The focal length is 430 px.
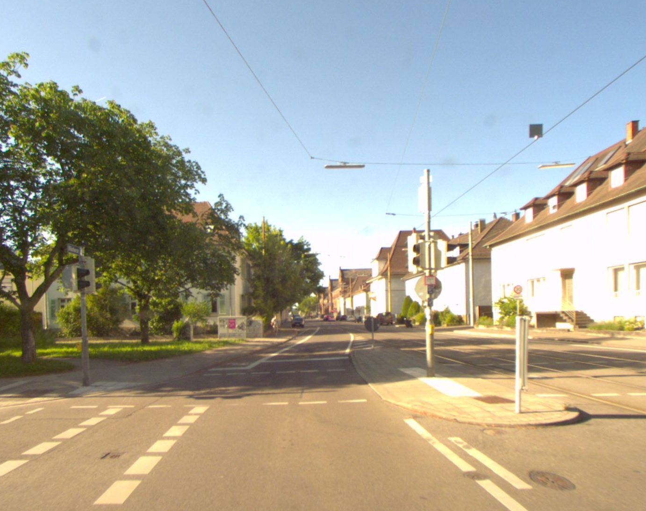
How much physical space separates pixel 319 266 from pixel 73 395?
146 ft

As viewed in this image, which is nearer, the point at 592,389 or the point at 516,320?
the point at 592,389

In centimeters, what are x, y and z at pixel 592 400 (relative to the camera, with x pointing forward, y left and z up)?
(788, -473, -263)

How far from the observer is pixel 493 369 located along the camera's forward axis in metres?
12.0

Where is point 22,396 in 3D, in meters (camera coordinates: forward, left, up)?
(8.52, 6.83, -3.12)

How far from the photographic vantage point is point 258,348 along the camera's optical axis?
2155cm

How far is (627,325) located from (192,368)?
2254 centimetres

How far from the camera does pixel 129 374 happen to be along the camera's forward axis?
11737 mm

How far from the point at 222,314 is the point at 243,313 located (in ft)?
9.33

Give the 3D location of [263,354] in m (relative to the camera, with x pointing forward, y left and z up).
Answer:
(18.79, 2.82, -4.52)

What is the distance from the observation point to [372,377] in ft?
35.2

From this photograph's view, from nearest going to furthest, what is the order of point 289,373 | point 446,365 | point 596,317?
point 289,373
point 446,365
point 596,317

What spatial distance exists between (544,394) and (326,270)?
4424cm

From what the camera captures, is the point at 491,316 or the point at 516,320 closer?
the point at 516,320

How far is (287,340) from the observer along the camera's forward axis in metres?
27.8

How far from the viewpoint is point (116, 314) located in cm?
3364

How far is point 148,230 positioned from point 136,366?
15.0 feet

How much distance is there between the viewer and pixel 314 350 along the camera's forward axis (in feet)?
63.5

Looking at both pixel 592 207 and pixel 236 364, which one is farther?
pixel 592 207

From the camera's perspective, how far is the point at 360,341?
944 inches

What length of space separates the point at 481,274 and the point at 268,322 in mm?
24166

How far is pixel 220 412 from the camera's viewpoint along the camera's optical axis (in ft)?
23.3

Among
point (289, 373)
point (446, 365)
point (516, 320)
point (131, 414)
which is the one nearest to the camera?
point (131, 414)
